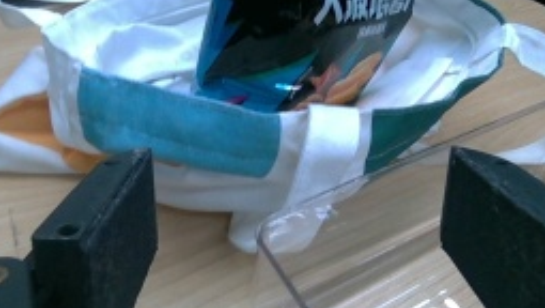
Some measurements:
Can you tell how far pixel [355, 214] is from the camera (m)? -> 0.305 metres
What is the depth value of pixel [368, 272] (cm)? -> 27.1 centimetres
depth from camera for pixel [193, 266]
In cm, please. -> 25.9 centimetres
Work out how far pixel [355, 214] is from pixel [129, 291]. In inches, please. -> 9.2 inches
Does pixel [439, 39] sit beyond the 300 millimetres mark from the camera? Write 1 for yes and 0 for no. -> 1
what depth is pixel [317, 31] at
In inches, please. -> 8.9 inches
